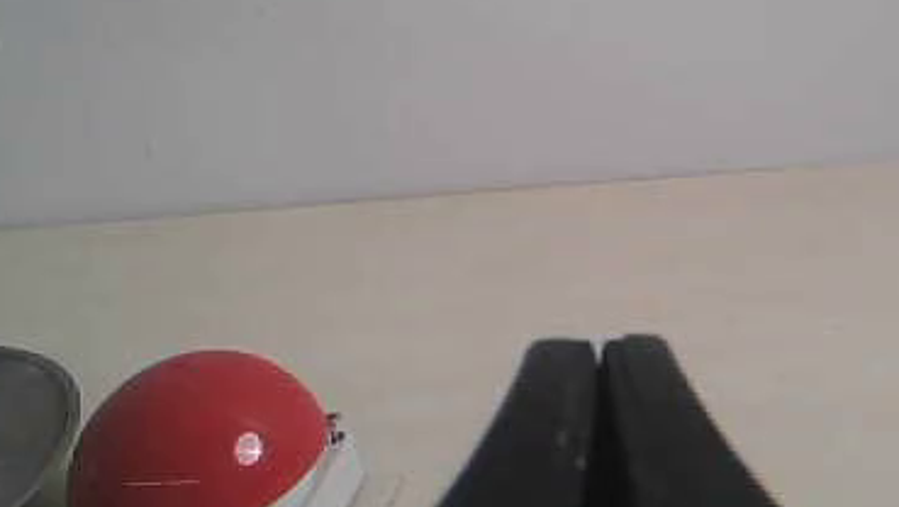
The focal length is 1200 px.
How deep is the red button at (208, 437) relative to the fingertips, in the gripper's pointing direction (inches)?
Looks like 9.7 in.

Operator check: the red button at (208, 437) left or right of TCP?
Left, no doubt.

